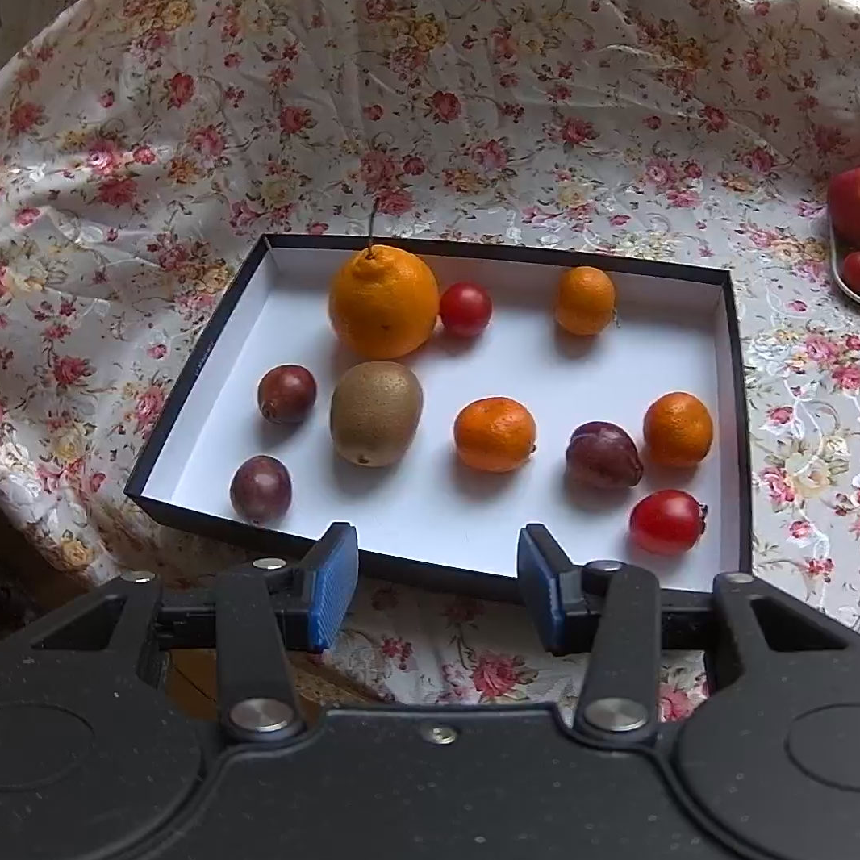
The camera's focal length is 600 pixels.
### How much jaw opening does the kiwi at pixel (375,411) require in millimeters? No need to be exact. Spell it out.
Forty-eight millimetres

### At what distance from the camera does the kiwi at pixel (375,411) appear in millimeters? No need to be exact. Spell it out.
Three hundred twelve millimetres

### How far away does the small tray at pixel (437,524) sit from the point where this was shot in millimeters? No need to be exact. Spell it out.
Three hundred fifteen millimetres

### Tell me if the stemless orange mandarin at pixel (496,433) would slide into a 93 millimetres opening without touching the sides.
Yes

### Using depth, how far is the floral cloth at pixel (617,61) from the stemless orange mandarin at pixel (496,433) in millimeters? No need to be exact. Spell it out.
Three hundred forty-one millimetres

